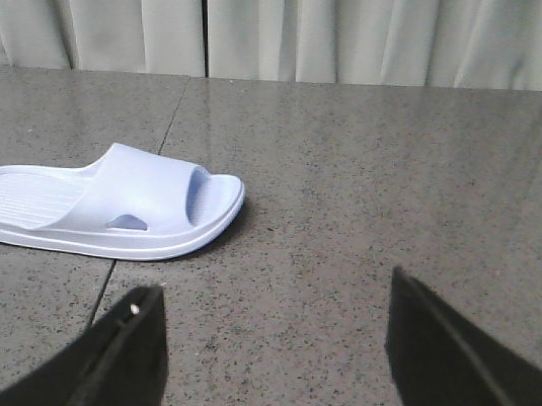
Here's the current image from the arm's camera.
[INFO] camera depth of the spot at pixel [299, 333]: 0.352 meters
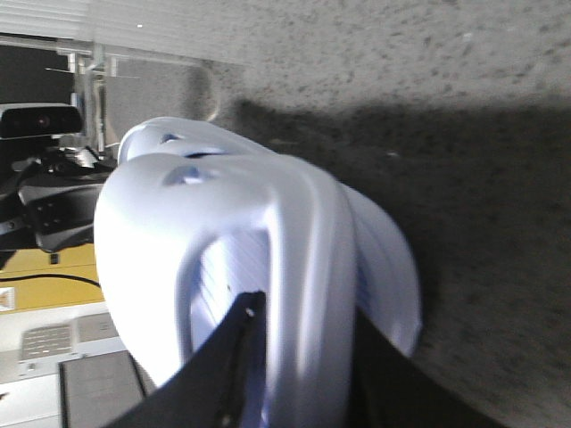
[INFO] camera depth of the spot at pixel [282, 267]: 0.085 meters
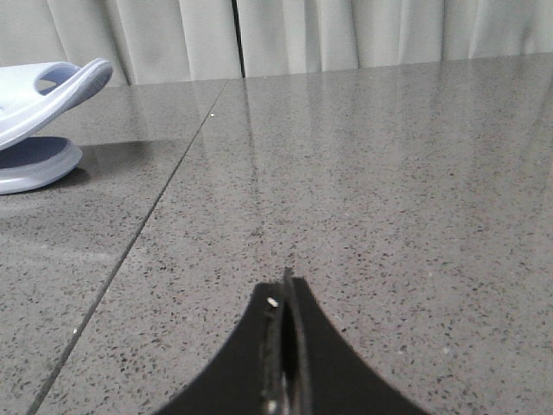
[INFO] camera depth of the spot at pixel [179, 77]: 0.735 meters
